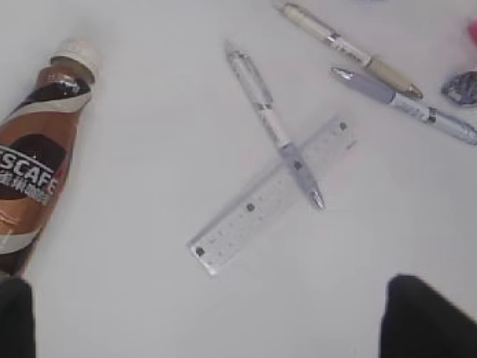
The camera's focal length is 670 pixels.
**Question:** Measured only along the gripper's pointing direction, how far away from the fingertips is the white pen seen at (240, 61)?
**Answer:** Approximately 41 centimeters.

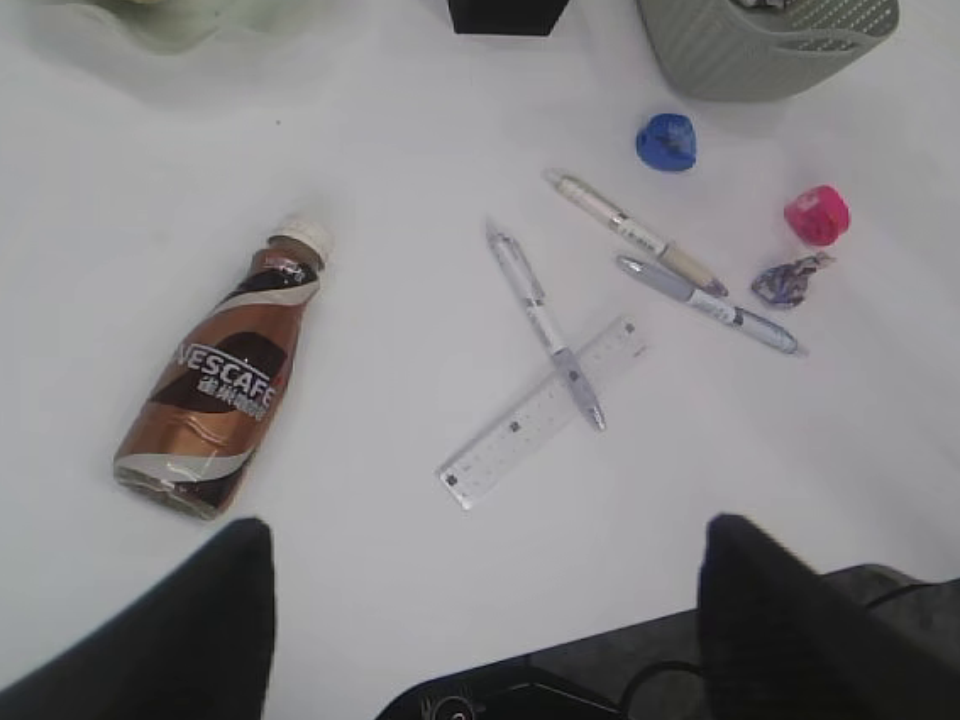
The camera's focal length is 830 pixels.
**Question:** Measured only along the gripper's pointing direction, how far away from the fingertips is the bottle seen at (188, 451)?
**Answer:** Approximately 24 centimeters.

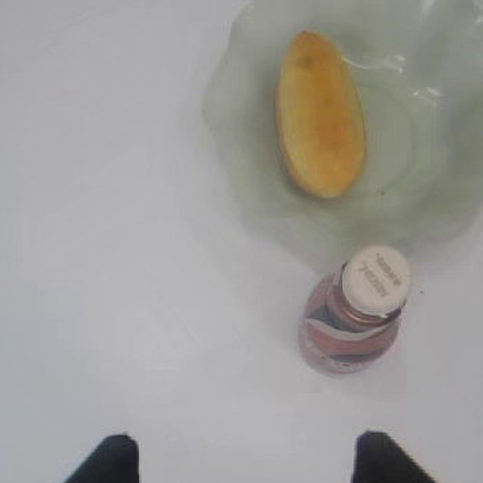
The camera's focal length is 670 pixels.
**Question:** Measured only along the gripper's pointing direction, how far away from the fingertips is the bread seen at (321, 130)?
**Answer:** Approximately 35 centimeters.

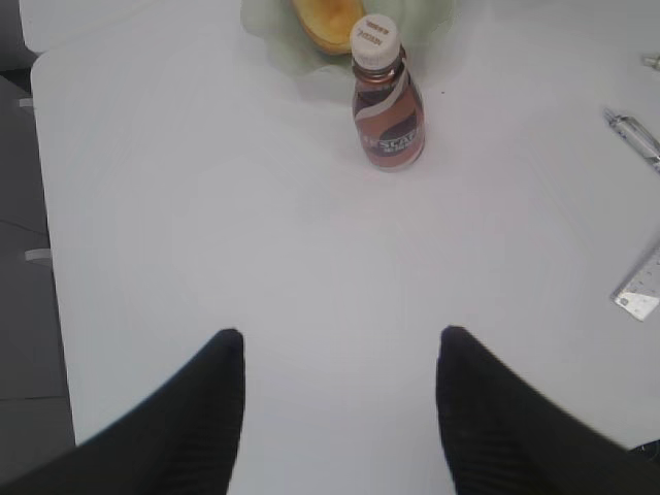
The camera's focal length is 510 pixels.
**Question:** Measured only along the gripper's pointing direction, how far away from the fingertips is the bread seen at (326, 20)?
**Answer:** Approximately 40 centimeters.

